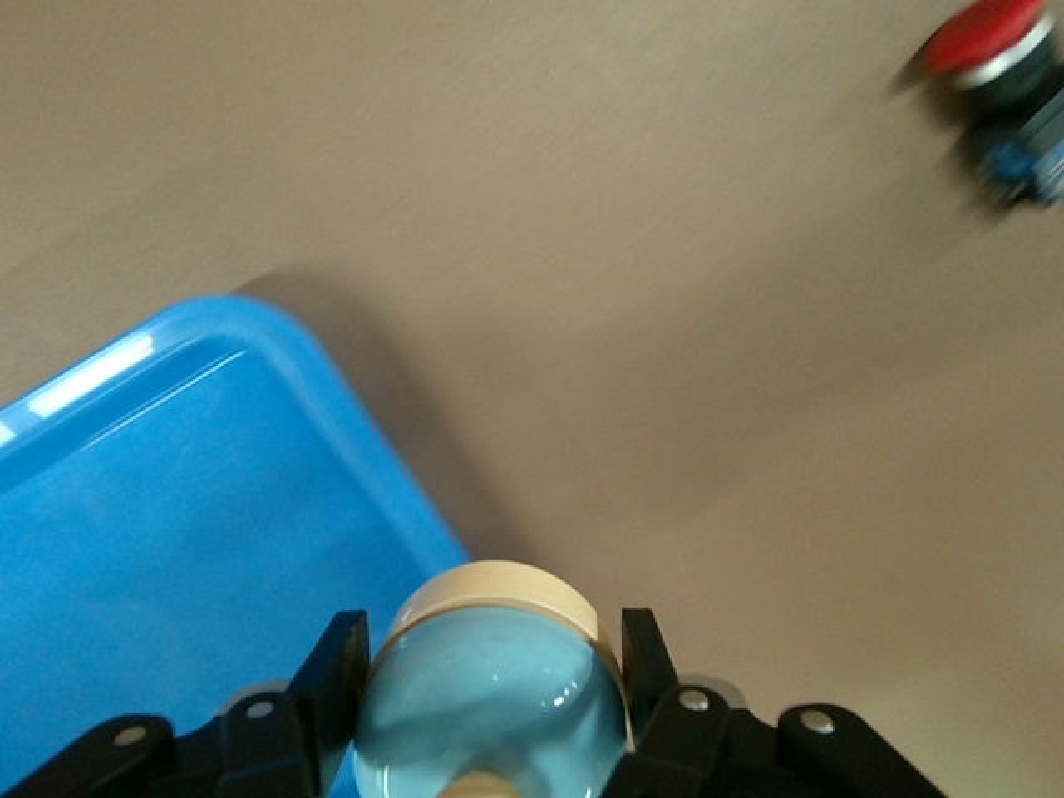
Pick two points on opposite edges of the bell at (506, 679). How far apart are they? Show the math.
Actual size ≈ 5.4 cm
Edges: (368, 679), (620, 679)
Apparent size = 620 - 368 = 252 px
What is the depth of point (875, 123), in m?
0.250
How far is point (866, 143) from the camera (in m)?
0.251
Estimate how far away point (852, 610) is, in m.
0.310
